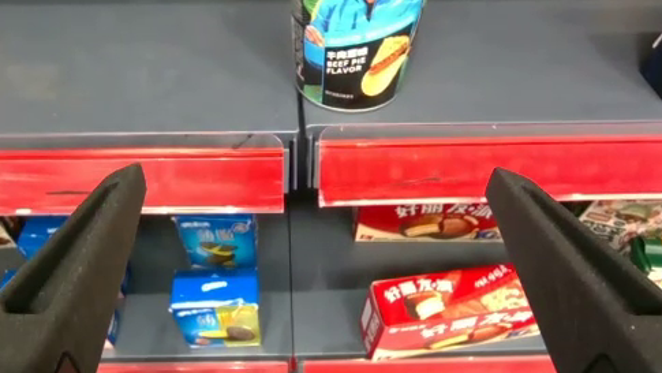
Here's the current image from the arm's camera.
**Question:** From this vantage point, how far off is the point at column 352, row 323? Round it.
**Answer:** The point at column 352, row 323 sits 60 cm from the camera.

**Question:** Work out how far the point at column 232, row 239 is from the camera's viewpoint. Round it.
**Answer:** The depth of the point at column 232, row 239 is 57 cm.

**Question:** Which has the larger distance to the camera, the point at column 260, row 101 or the green-and-black can located at column 361, row 23?
**Answer:** Looking at the point at column 260, row 101 and the green-and-black can located at column 361, row 23, the one further back is the point at column 260, row 101.

